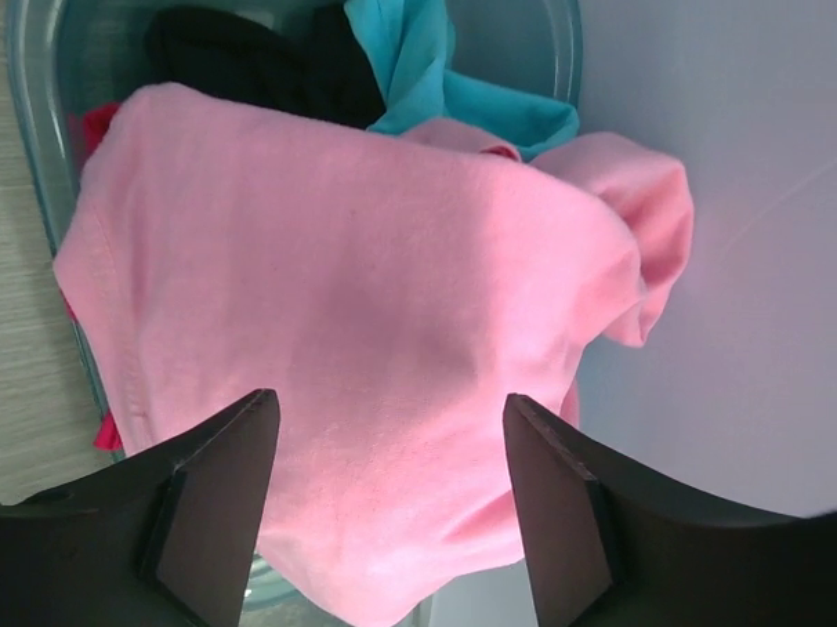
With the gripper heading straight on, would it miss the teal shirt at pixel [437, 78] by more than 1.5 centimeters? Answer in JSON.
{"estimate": true}
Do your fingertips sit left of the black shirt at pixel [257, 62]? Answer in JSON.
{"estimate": false}
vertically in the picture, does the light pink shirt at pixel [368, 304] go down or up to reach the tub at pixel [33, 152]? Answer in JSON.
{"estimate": "up"}
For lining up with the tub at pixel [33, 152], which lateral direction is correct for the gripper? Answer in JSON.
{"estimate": "left"}
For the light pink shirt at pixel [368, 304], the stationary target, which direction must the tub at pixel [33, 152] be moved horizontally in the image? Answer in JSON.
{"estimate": "right"}
